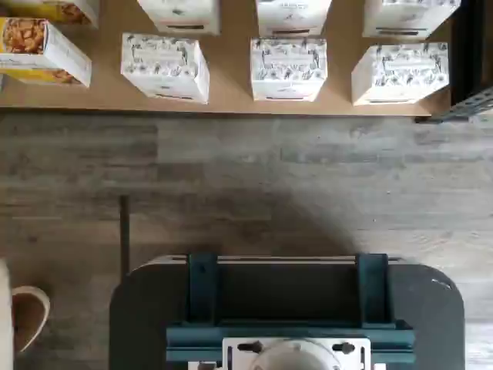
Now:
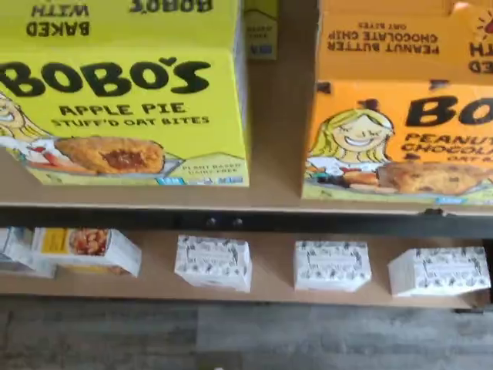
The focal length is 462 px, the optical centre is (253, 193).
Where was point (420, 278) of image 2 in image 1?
[377, 77]
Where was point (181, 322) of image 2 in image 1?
[141, 136]
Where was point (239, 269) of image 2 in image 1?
[190, 70]
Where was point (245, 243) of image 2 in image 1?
[195, 42]
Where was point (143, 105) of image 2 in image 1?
out of view
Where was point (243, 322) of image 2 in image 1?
[203, 135]
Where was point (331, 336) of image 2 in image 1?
[291, 147]
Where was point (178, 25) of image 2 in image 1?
out of view
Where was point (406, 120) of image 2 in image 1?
out of view
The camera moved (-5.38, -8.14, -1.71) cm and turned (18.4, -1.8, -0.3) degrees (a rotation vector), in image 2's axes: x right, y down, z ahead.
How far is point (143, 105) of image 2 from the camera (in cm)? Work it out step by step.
Same point in image 1: out of view, so can't triangulate
Depth by eye ≈ 24.3 cm
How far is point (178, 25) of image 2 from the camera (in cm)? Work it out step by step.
Same point in image 1: out of view, so can't triangulate
Depth by eye ≈ 20.7 cm
